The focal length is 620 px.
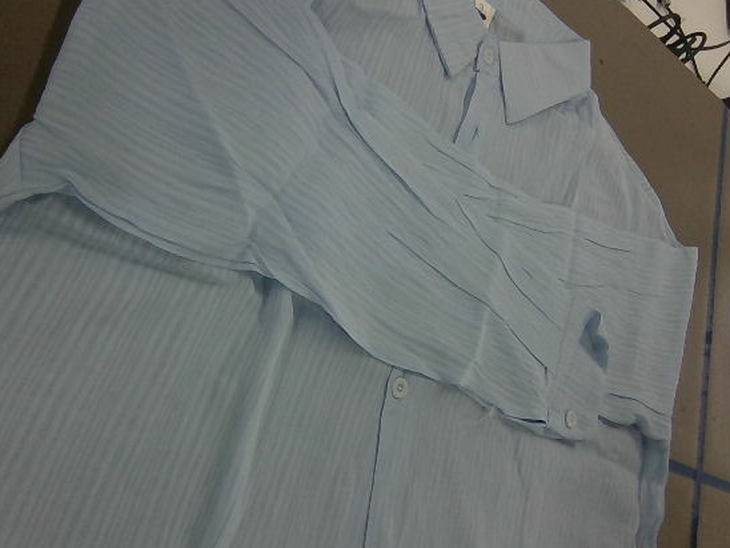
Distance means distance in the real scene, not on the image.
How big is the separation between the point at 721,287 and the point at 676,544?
0.260m

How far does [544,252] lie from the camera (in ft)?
1.569

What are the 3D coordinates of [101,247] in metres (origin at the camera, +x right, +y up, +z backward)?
(-0.125, 0.013, -0.290)

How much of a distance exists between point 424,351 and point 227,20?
0.748ft

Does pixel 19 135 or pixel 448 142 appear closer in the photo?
pixel 19 135

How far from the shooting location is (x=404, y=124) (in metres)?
0.410

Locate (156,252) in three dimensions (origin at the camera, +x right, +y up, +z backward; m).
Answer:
(-0.103, 0.011, -0.303)

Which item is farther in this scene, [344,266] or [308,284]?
[344,266]

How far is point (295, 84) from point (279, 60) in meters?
0.016

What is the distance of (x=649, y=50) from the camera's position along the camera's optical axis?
0.615 meters

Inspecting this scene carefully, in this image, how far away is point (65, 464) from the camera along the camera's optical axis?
0.887 feet

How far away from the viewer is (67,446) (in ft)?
0.891

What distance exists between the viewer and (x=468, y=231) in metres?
0.430

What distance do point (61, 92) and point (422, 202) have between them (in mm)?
222

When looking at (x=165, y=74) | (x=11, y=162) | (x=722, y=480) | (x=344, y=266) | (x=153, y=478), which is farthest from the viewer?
(x=722, y=480)

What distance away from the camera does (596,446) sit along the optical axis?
488 millimetres

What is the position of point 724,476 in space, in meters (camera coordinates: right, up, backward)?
(0.340, -0.192, -0.601)

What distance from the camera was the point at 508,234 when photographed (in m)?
0.457

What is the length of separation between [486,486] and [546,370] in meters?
0.097

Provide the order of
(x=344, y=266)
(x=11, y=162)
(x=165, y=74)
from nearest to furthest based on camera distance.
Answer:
(x=11, y=162) < (x=165, y=74) < (x=344, y=266)

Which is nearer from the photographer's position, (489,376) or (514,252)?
(489,376)

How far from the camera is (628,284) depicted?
0.540 m

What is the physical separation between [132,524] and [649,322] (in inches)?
17.54
